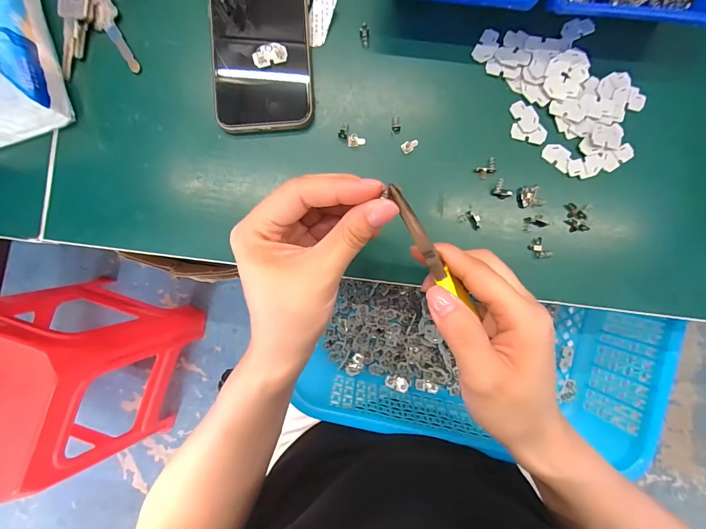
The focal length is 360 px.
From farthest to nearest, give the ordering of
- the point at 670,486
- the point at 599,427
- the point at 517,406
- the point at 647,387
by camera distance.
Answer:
the point at 670,486 > the point at 599,427 > the point at 647,387 > the point at 517,406

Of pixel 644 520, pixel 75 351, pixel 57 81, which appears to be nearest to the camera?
pixel 644 520

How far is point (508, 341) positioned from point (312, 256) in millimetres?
115

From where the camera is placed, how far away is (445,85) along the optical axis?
0.292m

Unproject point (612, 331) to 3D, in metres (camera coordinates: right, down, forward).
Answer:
(0.280, 0.073, 0.395)

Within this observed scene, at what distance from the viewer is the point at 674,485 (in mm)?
1000

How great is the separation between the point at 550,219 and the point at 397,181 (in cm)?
12.3

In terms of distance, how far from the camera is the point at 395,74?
0.967 ft

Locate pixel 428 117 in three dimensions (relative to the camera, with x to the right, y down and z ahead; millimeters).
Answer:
(61, -118, 291)

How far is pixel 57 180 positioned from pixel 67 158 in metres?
0.020

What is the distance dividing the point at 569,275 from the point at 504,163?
0.101m

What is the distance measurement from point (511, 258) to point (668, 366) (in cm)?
19.8

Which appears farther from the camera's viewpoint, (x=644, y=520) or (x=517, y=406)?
(x=644, y=520)

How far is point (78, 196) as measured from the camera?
298mm

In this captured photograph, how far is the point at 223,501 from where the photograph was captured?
0.264 metres

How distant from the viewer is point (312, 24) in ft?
0.966

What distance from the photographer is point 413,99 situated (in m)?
0.292

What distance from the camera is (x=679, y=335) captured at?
0.333m

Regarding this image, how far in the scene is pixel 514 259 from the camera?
28.8 centimetres

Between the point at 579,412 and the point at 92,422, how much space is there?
1.162 m

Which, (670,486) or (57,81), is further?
(670,486)

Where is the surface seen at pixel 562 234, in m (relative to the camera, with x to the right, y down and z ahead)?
(0.163, -0.024, 0.285)
